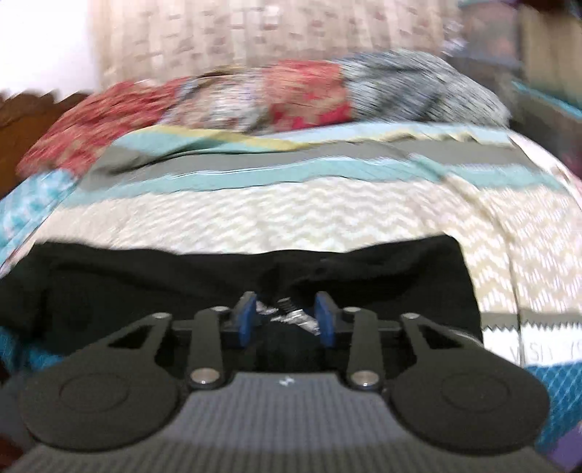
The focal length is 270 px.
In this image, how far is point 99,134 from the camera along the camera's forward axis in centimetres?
90.2

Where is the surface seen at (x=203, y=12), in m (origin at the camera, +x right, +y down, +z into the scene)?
(-0.428, -1.159, 1.018)

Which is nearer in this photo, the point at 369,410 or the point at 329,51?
the point at 369,410

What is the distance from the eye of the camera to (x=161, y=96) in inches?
41.46

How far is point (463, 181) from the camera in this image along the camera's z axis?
440 millimetres

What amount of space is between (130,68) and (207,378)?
1.84 m

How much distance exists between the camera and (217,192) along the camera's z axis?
608 millimetres

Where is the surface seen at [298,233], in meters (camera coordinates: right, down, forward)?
(0.022, 0.000, 0.429)

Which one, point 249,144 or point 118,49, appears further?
point 118,49

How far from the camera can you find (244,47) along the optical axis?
3.744 ft

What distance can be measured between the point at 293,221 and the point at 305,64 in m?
0.74

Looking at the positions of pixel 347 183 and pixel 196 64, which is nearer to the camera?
pixel 347 183

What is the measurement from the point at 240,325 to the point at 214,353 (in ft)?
0.08

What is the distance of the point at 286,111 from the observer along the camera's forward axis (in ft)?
2.33

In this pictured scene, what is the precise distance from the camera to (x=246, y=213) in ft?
1.70

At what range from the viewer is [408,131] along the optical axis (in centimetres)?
64.0

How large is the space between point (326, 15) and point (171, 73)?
0.91 metres

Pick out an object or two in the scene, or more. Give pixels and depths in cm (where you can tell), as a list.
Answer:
- bed (291,215): 47.5 cm
- black pants (145,287)
